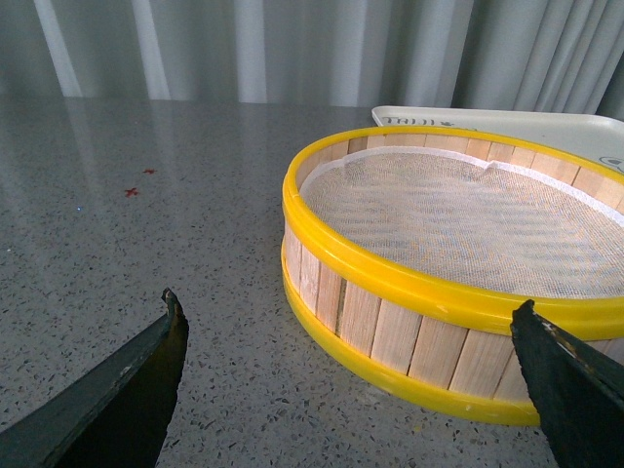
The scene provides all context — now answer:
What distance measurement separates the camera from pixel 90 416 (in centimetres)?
6.3

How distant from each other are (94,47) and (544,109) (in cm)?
74.8

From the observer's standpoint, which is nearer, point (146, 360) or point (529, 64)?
point (146, 360)

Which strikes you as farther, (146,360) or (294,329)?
(294,329)

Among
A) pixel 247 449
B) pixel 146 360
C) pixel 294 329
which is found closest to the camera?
pixel 146 360

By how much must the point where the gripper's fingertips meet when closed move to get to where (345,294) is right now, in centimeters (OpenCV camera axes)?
(0.6, 0.3, 7.3)

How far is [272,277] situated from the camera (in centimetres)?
25.4

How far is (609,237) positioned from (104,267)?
0.331 m

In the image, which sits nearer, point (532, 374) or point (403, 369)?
point (532, 374)

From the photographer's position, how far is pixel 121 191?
0.352m

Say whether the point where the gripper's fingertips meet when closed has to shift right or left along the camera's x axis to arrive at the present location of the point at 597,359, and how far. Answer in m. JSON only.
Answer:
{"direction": "right", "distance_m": 0.049}

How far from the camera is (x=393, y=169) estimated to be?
325mm

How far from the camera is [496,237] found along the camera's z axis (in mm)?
255

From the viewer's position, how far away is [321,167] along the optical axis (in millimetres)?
285

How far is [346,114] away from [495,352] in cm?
52.7

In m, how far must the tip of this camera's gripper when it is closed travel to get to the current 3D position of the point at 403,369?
0.087

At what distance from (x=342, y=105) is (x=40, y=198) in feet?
1.576

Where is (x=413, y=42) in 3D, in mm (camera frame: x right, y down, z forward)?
(165, -318, 623)

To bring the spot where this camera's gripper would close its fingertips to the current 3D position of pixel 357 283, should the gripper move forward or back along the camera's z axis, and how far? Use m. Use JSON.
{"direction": "forward", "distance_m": 0.065}

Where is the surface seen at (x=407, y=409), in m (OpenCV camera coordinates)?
(0.043, 0.077, 0.176)

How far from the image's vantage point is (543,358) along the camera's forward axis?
87 mm

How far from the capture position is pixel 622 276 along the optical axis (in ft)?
0.730

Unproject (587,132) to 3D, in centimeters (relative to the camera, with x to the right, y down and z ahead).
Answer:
(42.4, -16.6, 59.3)

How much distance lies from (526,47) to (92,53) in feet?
2.237

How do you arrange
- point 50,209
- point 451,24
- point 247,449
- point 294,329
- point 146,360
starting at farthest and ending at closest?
point 451,24
point 50,209
point 294,329
point 247,449
point 146,360

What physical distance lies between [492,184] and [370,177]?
102 millimetres

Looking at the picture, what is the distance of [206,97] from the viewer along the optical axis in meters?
0.661
